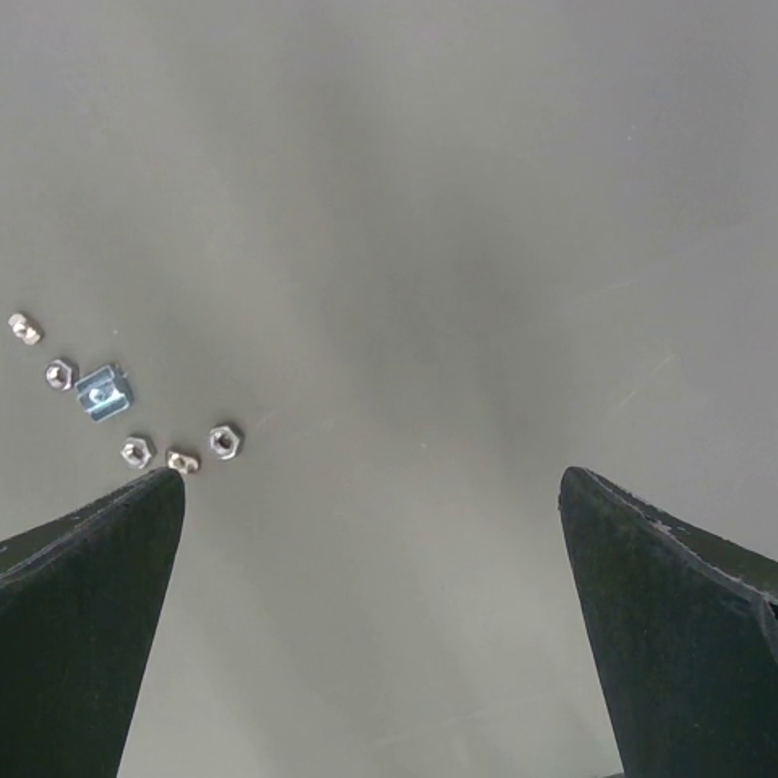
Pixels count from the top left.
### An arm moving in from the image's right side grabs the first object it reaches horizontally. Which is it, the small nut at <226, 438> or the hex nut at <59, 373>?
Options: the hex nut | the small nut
the small nut

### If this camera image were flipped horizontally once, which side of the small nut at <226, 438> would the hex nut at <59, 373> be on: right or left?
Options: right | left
right

